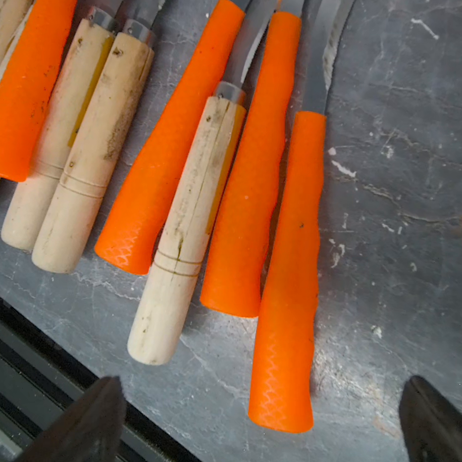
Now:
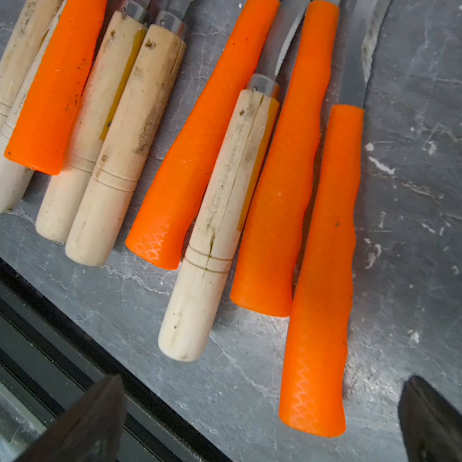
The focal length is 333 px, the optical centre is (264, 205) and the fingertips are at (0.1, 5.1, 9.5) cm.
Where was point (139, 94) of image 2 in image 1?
[107, 101]
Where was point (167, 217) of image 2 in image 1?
[136, 222]
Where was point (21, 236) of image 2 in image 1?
out of view
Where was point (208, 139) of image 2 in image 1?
[176, 145]
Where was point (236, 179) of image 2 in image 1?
[203, 184]
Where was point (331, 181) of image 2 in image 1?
[296, 184]
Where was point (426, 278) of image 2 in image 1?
[387, 275]
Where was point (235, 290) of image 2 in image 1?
[205, 293]
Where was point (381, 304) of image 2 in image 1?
[346, 302]
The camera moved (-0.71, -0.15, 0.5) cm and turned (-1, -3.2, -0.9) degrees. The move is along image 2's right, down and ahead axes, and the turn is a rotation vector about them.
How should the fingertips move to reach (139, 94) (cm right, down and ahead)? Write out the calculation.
In image 1: (107, 101)
Lens distortion: small
With the camera's turn undone = (107, 101) rotated by (1, 3.2, 0.9) degrees = (130, 95)
Disparity in x = 130 - 139 = -9 px, too small to triangulate
Depth ≈ 17.6 cm
Right of the camera ≈ -6.6 cm
Down from the camera ≈ -5.4 cm
From the fingertips = (right, down, depth) - fingertips = (-6.6, -5.4, 17.6) - (0.1, 5.1, 9.5) = (-6.7, -10.5, 8.1) cm
Is that point where the fingertips would close? no
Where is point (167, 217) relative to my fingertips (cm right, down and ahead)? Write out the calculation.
In image 1: (136, 222)
Lens distortion: small
With the camera's turn undone = (136, 222) rotated by (1, 3.2, 0.9) degrees = (157, 214)
Disparity in x = 157 - 167 = -10 px
Pixels from centre = 157 - 264 = -107 px
Depth = (focal length · move right - pixels from centre · move ahead) / disparity = (333 · (-0.71) - (-107) · 0.5) / (-10) = (-236.43 - (-53.5)) / (-10) = -182.93 / (-10) = 18.3 cm
Right of the camera = (x - centre x) · depth / focal length = (167 - 264) · 18.3 / 333 = -5.3 cm
Down from the camera = (y - centre y) · depth / focal length = (217 - 205) · 18.3 / 333 = 0.7 cm
From the fingertips = (right, down, depth) - fingertips = (-5.3, 0.7, 18.3) - (0.1, 5.1, 9.5) = (-5.4, -4.4, 8.8) cm
Is that point where the fingertips would close? no
